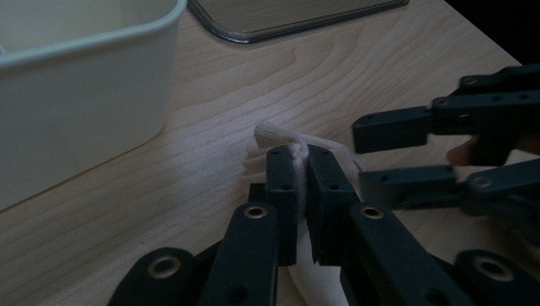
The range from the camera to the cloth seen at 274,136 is thirteen centimetres.
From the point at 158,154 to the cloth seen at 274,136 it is seven centimetres.
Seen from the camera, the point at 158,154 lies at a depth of fifteen centimetres.
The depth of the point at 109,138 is twelve centimetres.
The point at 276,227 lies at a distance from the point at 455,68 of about thirty-four centimetres.
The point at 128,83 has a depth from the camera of ten centimetres.
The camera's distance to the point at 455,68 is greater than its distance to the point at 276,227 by twenty-four centimetres.
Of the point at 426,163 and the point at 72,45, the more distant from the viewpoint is the point at 426,163.
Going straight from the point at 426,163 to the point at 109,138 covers twenty-one centimetres.
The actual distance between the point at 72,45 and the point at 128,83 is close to three centimetres.
